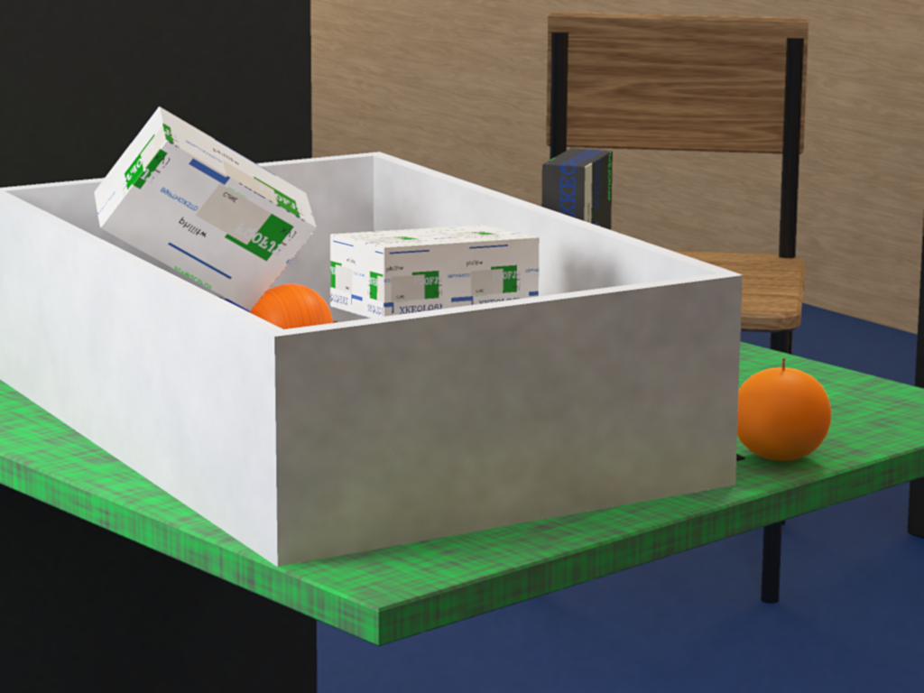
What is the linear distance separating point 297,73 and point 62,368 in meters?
0.81

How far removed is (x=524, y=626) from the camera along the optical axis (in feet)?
12.68

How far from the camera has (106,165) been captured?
108.54 inches

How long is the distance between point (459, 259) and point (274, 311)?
0.31m

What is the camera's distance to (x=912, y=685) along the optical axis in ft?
11.97

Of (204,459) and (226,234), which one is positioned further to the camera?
(226,234)

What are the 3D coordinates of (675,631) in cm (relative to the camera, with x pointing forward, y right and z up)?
(384.9, 31.9, -42.5)

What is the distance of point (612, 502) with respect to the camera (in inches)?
77.83

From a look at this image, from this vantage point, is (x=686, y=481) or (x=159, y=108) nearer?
(x=686, y=481)

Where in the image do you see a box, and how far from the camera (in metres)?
(204, 209), 2.265 metres

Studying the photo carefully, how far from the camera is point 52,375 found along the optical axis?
2.20 metres

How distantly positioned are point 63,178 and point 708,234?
352.2 cm

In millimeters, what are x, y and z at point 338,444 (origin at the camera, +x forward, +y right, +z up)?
(1844, -88, -70)

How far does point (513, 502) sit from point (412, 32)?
511.0 cm

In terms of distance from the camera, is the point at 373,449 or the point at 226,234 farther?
the point at 226,234

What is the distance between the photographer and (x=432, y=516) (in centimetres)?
189.8

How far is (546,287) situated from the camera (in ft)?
7.29

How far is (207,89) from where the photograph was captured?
2.83 metres
